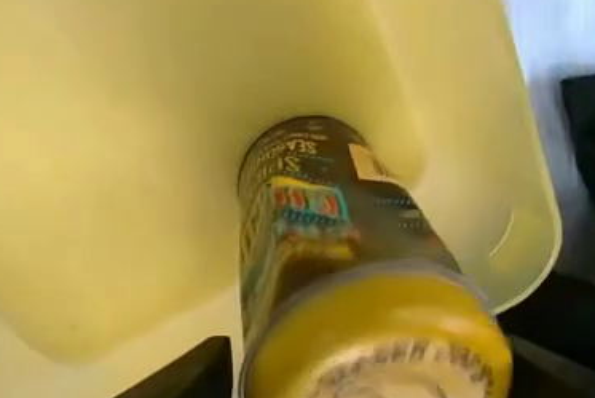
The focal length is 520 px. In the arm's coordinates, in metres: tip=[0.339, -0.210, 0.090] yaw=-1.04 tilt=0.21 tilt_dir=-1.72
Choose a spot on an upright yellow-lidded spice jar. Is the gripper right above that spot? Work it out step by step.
Upright yellow-lidded spice jar: pixel (350, 322)
Spot straight below the gripper: (369, 358)
Error right in the picture: about -0.009 m
Error up in the picture: about 0.024 m
Picture right, in the arm's axes = (cos(yaw), sin(yaw)) = (cos(-1.04), sin(-1.04)) = (0.506, -0.862)
Picture up, in the arm's axes = (-sin(yaw), cos(yaw)) = (0.862, 0.506)
Move = error right * picture right + error up * picture up = -0.009 * (0.506, -0.862) + 0.024 * (0.862, 0.506) = (0.016, 0.020) m
New position = tip + move = (0.339, -0.210) + (0.016, 0.020) = (0.355, -0.190) m
Length of the move = sqrt(0.016^2 + 0.020^2) = 0.026 m
Lined up (within 0.02 m)? 0.026 >= 0.02, so no
